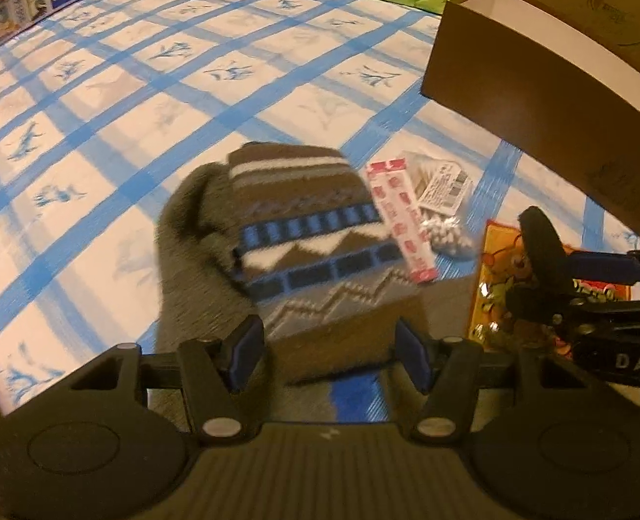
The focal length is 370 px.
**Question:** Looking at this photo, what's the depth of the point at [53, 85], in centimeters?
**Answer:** 34.1

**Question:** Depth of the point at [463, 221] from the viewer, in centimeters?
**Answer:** 25.2

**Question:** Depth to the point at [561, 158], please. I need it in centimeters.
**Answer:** 30.9

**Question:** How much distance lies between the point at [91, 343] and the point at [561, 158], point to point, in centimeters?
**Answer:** 44.1

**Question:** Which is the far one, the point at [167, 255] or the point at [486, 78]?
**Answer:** point at [486, 78]

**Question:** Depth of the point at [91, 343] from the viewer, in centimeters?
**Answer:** 19.9

